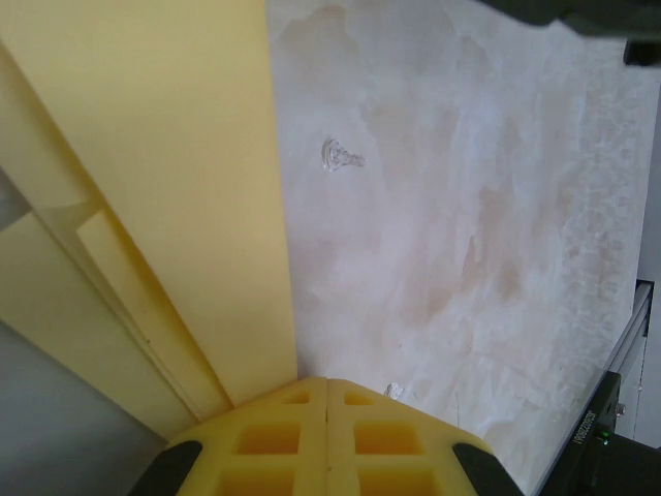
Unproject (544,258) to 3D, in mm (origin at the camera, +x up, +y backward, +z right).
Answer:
(-4, -202, 111)

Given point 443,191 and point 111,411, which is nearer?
point 111,411

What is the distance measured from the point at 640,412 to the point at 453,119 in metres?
0.664

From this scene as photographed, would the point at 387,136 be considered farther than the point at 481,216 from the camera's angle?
No

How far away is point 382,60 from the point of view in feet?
0.321

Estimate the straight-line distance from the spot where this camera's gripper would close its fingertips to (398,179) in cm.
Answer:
5.9

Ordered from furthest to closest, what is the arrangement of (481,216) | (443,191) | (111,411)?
(481,216) > (443,191) > (111,411)

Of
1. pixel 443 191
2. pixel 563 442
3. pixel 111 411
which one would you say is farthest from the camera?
pixel 563 442

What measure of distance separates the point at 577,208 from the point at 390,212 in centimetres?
17.9

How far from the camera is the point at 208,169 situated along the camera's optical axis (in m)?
0.063

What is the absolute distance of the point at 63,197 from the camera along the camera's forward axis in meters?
0.053

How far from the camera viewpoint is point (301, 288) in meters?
0.089

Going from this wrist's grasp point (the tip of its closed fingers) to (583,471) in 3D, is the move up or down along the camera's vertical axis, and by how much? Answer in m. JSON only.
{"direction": "down", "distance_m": 0.123}

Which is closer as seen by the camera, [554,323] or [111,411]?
[111,411]

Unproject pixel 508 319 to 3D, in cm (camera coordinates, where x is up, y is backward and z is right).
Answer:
(-3.0, -17.9, 8.2)

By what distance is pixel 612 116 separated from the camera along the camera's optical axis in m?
0.263

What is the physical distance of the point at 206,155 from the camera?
6.2 cm

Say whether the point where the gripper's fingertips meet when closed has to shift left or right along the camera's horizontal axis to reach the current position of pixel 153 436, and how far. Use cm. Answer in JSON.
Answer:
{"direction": "left", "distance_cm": 3.0}

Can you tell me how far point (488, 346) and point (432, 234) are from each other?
70 mm

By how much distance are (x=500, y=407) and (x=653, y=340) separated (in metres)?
0.510

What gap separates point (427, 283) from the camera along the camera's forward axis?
0.413 feet

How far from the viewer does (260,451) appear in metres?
0.072

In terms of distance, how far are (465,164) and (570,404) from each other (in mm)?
246

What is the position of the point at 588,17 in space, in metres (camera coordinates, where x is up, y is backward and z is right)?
(0.047, -0.081, 0.054)

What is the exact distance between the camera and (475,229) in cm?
14.4

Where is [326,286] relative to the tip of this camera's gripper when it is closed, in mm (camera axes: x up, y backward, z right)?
(26, -1, 0)

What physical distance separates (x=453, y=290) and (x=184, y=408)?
0.098 metres
